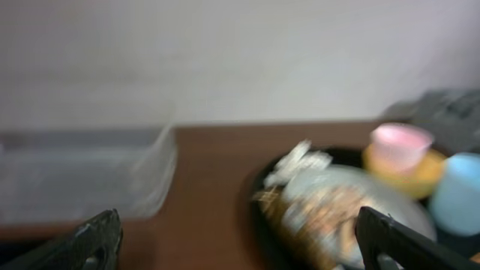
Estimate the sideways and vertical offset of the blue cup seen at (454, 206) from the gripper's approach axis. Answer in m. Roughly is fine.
Move 0.28 m to the right and 0.15 m down.
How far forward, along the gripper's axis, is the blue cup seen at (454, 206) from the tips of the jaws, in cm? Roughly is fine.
17 cm.
